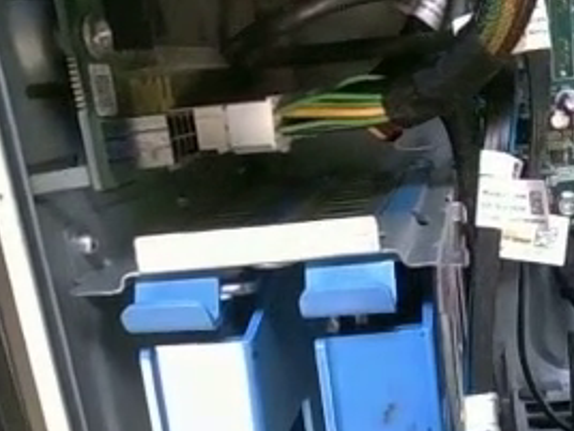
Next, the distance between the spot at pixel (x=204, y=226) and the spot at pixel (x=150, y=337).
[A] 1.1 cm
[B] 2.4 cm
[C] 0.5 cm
[B]
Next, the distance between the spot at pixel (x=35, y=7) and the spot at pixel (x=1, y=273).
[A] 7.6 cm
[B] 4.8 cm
[B]
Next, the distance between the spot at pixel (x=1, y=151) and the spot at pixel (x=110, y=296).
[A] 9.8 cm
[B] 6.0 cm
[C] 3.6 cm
[C]
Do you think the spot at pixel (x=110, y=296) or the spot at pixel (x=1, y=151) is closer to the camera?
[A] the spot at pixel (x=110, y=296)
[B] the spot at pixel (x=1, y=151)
[B]
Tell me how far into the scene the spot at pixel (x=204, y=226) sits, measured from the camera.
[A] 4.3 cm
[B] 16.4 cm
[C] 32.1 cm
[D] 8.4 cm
[B]
